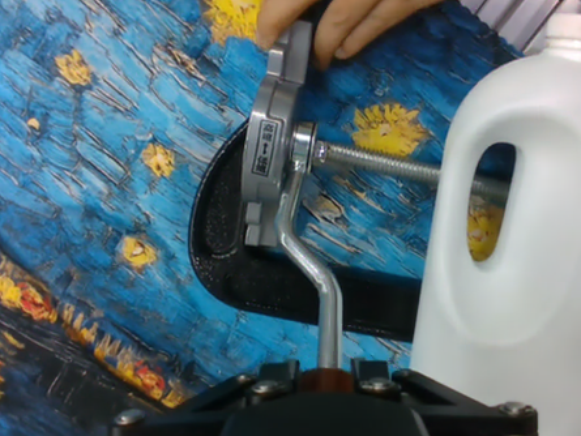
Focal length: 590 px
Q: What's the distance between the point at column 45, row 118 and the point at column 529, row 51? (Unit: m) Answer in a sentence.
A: A string stretched from the point at column 45, row 118 to the point at column 529, row 51 would measure 0.326 m.
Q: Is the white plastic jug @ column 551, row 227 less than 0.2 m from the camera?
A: no
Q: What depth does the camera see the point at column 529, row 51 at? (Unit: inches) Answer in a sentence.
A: The camera sees the point at column 529, row 51 at a depth of 14.8 in.
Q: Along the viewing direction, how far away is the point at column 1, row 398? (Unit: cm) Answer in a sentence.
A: Measured from the camera, the point at column 1, row 398 is 47.3 cm away.
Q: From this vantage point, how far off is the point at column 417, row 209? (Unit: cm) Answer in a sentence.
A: The distance between the lens and the point at column 417, row 209 is 40.5 cm.
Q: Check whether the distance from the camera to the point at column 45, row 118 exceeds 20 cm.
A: yes
